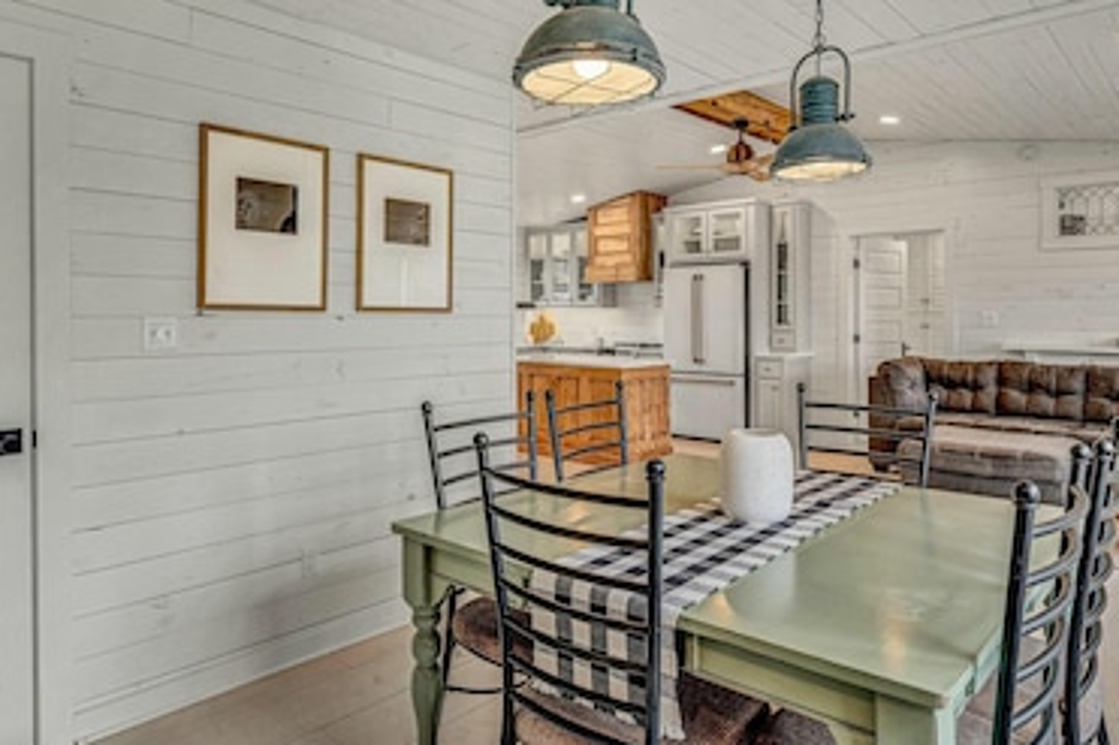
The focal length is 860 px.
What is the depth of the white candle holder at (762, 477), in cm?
222.3
